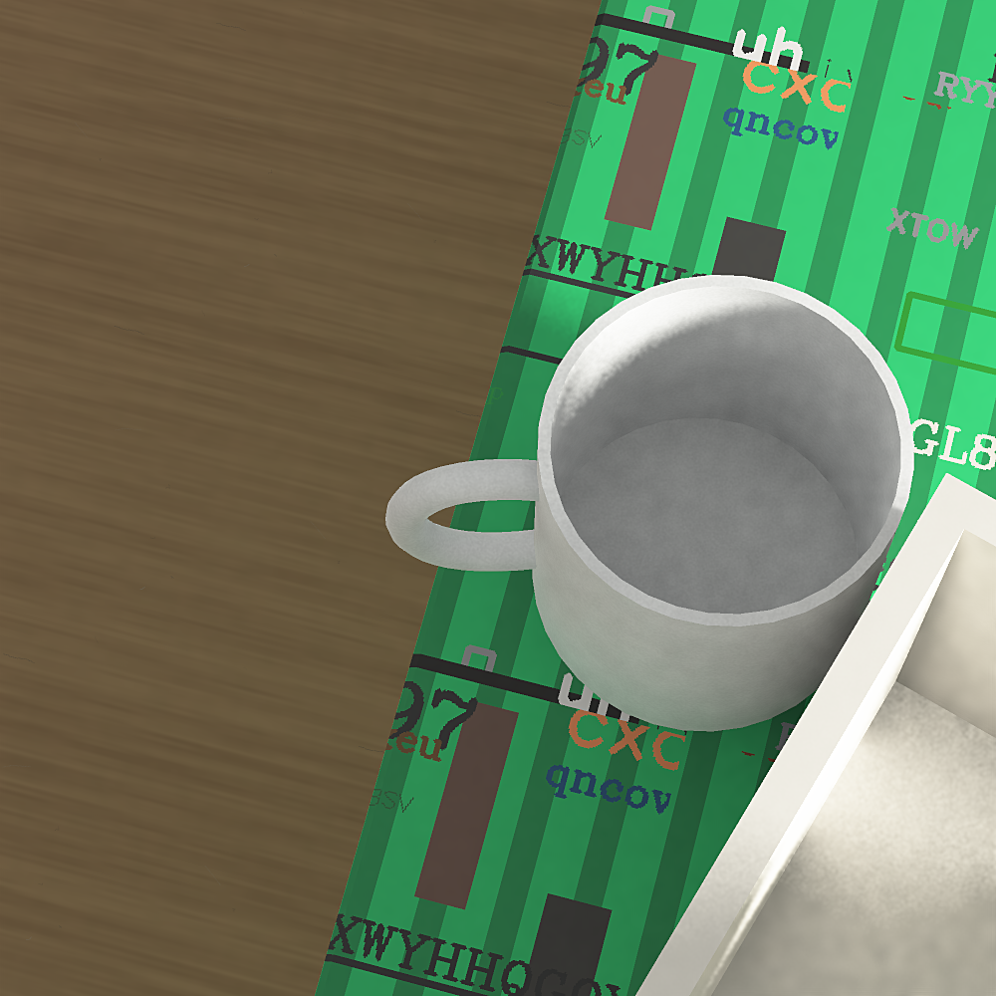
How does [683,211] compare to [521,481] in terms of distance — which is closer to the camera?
[521,481]

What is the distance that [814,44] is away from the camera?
0.831m

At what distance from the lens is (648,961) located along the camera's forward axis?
742mm

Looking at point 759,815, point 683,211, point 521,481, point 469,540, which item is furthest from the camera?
point 683,211

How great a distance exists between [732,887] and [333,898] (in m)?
0.814

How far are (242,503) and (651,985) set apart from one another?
35.12 inches

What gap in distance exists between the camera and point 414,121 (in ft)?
5.131

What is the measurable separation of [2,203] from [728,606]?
0.858 meters

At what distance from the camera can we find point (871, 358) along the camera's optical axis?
702mm

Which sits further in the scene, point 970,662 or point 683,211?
point 683,211

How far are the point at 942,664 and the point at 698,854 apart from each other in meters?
0.079

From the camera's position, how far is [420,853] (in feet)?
2.466

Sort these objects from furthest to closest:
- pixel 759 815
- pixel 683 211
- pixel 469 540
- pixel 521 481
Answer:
pixel 683 211, pixel 469 540, pixel 521 481, pixel 759 815

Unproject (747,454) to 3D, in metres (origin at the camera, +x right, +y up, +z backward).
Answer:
(0.066, 0.011, -0.784)

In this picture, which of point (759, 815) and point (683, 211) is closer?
point (759, 815)

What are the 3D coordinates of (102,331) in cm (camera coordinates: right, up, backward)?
(-20.2, 8.5, -152.2)

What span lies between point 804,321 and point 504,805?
5.76 inches

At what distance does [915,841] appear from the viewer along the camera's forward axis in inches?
29.47

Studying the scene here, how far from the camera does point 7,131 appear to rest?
1561 mm

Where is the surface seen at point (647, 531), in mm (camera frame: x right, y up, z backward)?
(39, -9, -777)

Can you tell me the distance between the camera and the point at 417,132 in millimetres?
1562

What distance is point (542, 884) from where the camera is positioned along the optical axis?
74.9cm

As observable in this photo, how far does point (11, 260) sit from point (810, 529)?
2.750 feet
